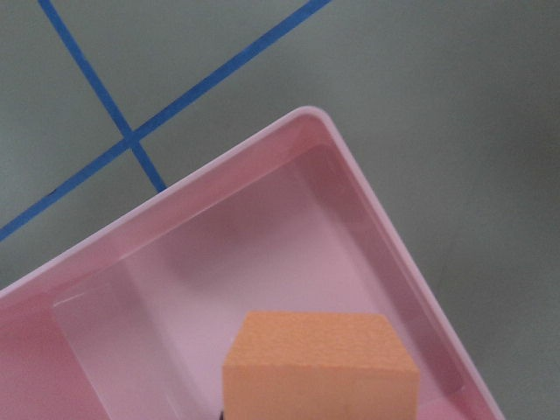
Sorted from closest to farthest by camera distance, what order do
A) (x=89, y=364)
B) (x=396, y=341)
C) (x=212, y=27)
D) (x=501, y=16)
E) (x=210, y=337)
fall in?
1. (x=396, y=341)
2. (x=501, y=16)
3. (x=212, y=27)
4. (x=210, y=337)
5. (x=89, y=364)

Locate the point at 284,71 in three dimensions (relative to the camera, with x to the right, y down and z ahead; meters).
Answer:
(0.004, -0.109, 0.320)

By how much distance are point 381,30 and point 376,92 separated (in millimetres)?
46

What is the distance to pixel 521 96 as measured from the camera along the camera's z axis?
28.9 cm

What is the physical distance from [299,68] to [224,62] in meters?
0.063

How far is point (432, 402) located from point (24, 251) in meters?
0.386

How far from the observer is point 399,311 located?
31.6 centimetres

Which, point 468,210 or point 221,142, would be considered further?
point 221,142

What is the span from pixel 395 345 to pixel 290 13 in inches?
11.13

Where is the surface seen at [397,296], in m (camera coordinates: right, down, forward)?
(0.092, 0.068, 0.315)

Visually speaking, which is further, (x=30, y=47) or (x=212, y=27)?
(x=30, y=47)

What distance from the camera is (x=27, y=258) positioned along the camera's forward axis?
384 millimetres

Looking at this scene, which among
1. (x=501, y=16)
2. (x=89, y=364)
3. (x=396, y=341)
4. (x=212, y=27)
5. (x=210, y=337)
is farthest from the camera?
(x=89, y=364)

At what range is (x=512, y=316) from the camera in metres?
0.302

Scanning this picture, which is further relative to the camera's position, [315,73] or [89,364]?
[89,364]

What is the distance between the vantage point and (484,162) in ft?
0.974

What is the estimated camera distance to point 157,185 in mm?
350

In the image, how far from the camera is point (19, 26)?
364 mm

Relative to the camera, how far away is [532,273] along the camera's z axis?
0.974ft

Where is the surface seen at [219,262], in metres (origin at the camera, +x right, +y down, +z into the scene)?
(-0.052, 0.045, 0.342)

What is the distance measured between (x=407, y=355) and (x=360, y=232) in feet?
0.718

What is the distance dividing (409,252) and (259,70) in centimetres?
18.7

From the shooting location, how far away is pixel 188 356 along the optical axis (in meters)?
0.356
